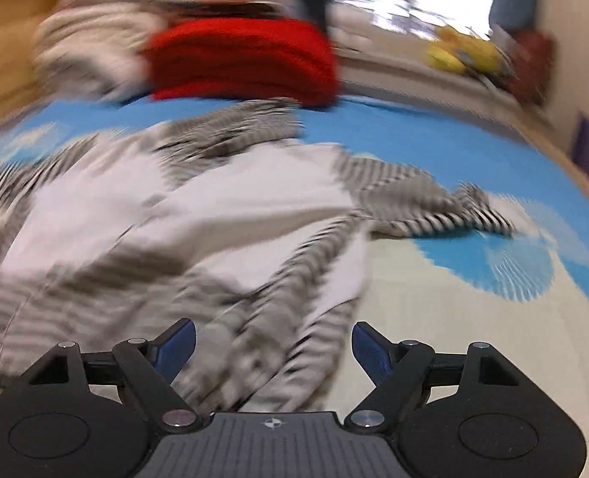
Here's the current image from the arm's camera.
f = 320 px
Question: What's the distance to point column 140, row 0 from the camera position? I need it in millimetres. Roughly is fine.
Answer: 743 mm.

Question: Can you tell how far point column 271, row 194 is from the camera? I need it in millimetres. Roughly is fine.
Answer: 434 mm.

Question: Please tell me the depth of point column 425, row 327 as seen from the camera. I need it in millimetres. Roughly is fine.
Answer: 294 mm.

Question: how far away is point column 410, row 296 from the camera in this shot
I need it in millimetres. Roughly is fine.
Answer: 328 mm.

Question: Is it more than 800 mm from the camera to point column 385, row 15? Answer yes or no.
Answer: Yes.

